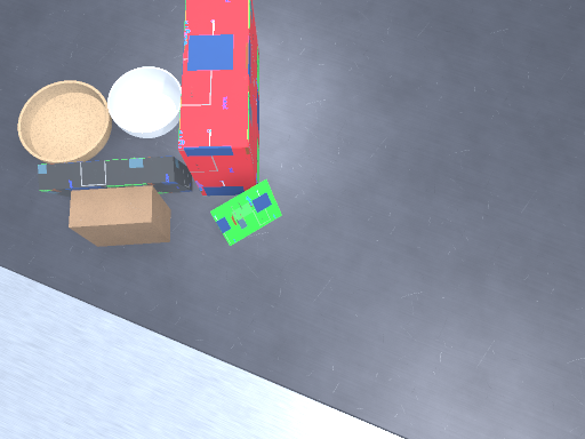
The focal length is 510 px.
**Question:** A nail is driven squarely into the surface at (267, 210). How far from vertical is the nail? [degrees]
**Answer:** approximately 61°

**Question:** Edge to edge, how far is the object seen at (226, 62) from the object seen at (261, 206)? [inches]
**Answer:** approximately 0.3 inches

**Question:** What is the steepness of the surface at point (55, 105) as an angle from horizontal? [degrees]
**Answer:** approximately 1°

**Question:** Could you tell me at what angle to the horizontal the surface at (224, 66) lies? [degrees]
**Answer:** approximately 0°

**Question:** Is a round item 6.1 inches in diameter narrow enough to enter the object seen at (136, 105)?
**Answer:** no

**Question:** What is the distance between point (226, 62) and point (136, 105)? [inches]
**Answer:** approximately 7.6 inches

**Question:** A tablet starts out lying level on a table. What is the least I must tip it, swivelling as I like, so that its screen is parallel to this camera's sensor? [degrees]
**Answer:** approximately 18°

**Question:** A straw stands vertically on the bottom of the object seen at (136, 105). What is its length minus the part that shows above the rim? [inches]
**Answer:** approximately 1.4 inches

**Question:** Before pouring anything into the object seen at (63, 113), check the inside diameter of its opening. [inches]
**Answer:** approximately 4.3 inches

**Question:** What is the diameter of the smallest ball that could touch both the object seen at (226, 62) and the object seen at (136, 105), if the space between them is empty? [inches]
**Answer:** approximately 0.9 inches

